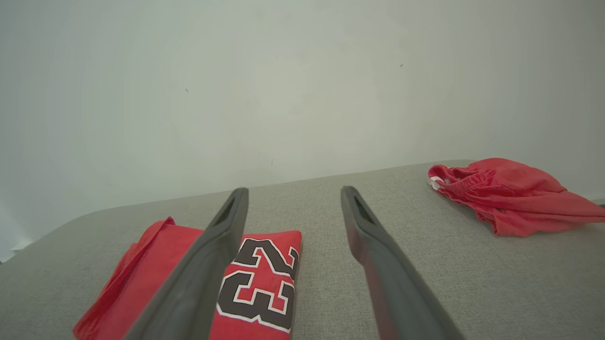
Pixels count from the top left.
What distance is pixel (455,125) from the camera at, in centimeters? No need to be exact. 63
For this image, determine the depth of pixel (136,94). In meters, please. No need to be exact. 0.65
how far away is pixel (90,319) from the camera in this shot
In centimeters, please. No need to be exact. 23
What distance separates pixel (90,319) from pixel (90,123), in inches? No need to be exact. 28
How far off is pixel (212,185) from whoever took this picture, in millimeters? 754
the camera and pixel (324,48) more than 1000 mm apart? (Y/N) N
